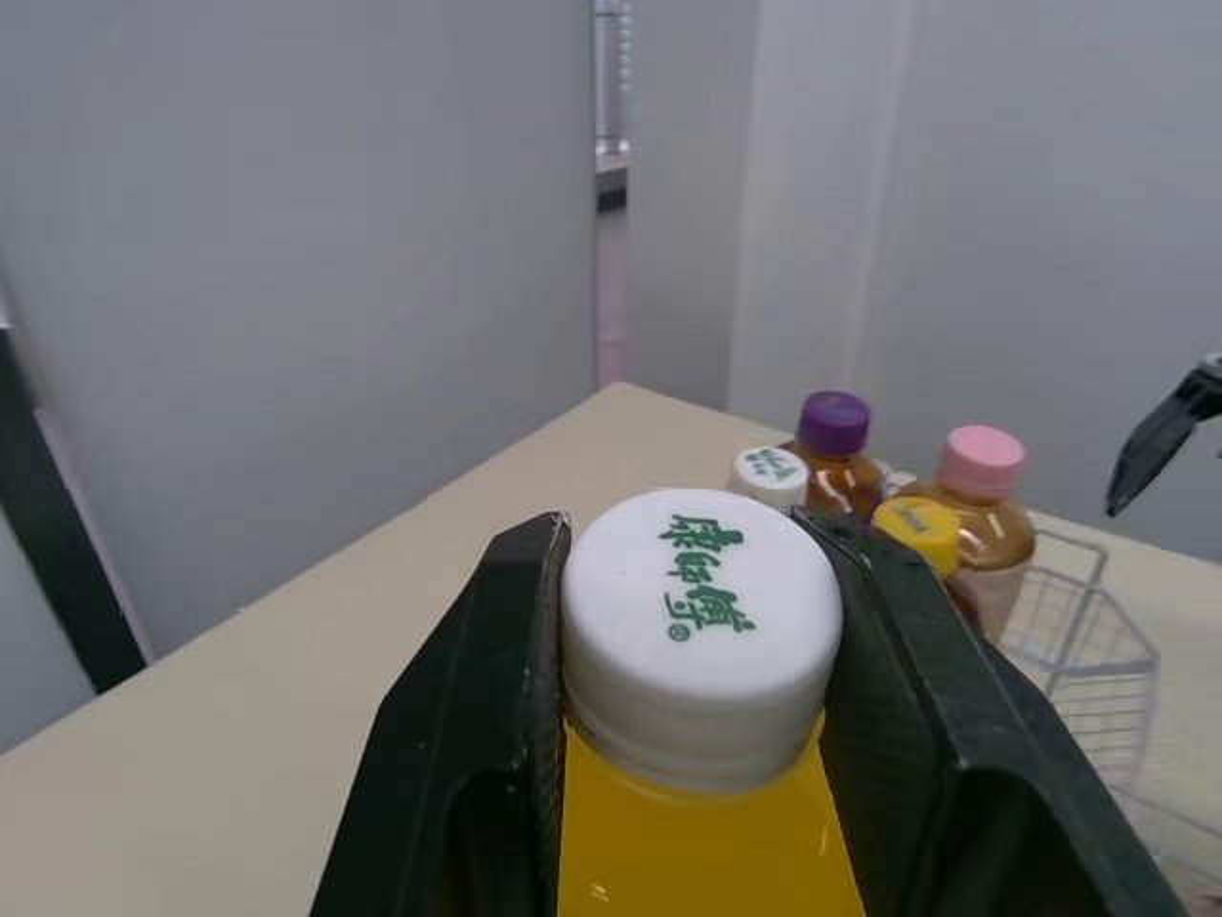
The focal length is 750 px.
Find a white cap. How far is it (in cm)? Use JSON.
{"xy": [701, 602], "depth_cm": 7.9}
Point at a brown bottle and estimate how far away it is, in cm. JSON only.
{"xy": [846, 482], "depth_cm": 33.4}
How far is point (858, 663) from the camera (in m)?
0.074
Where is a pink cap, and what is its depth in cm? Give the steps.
Pixel: (982, 457)
Endpoints: (944, 450), (1019, 473)
Apparent size = √((1019 − 944)² + (473 − 450)²) = 78 px
Actual size ≈ 3.0 cm
Distance = focal length × actual size / apparent size = 750 × 3.0 / 78 = 28.8 cm
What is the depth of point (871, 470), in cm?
33.6
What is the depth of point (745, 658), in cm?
7.3
